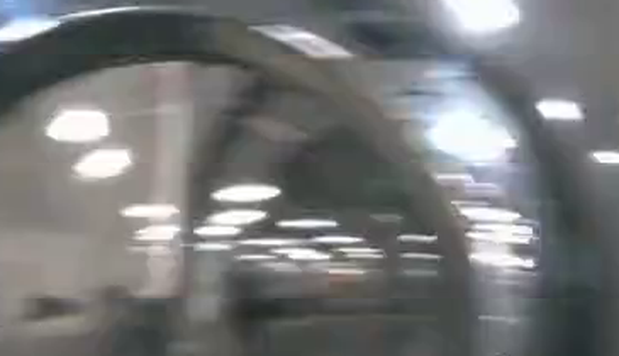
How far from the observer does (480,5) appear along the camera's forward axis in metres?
0.506

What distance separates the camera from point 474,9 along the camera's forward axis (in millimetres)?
509

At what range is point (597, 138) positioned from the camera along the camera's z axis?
0.418m

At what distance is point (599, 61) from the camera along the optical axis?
42.8 centimetres

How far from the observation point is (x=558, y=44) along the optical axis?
452mm

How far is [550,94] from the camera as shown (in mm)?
448

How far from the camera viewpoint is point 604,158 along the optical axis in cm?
41.3

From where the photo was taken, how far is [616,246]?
0.398 meters

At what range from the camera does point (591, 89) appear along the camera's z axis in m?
0.429
